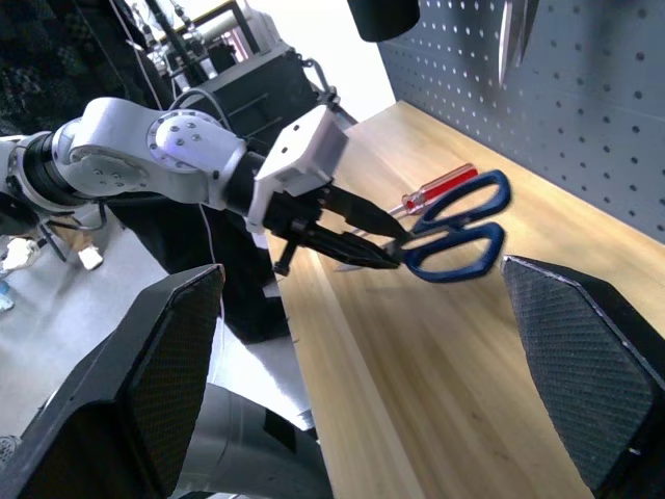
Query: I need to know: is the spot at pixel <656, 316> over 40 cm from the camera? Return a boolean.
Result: False
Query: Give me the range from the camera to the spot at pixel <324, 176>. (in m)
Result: Roughly 0.261 m from the viewpoint.
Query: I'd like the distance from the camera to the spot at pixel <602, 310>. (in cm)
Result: I'd say 6.8 cm.
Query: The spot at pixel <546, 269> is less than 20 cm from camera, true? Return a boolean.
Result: True
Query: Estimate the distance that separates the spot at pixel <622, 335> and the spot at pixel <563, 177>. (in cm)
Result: roughly 35.7 cm
